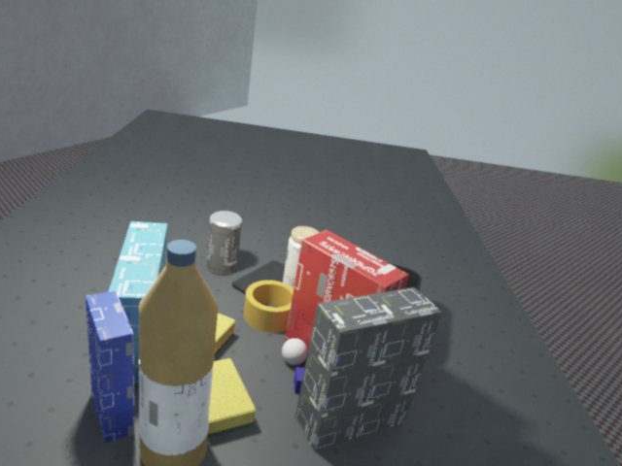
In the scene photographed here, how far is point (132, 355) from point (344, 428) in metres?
0.310

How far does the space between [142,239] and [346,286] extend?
0.344 m

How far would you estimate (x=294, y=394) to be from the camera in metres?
0.783

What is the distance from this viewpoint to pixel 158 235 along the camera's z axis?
2.730 feet

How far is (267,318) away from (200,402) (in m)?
0.312

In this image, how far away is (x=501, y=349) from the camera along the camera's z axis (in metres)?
0.974

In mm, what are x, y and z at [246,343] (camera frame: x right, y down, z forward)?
(-114, 193, 870)

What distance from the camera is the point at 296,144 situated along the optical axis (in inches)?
76.14

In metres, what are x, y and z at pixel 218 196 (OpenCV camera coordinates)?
(-0.262, -0.102, 1.394)

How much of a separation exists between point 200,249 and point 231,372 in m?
0.425

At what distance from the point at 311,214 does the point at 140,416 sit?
856mm

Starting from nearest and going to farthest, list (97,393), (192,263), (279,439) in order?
(192,263) → (97,393) → (279,439)

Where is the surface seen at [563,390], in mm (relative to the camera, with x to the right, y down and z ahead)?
(438, 275, 898)

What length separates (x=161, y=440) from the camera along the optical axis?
0.593 m

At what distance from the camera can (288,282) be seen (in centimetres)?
98.6

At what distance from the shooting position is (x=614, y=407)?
2.284 meters

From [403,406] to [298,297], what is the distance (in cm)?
23.3

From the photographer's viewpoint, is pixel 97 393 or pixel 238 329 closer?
pixel 97 393

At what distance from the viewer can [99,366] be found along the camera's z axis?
1.972 ft

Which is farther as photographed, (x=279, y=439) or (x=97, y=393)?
(x=279, y=439)

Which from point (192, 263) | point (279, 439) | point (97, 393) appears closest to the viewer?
point (192, 263)

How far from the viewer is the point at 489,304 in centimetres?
111.4
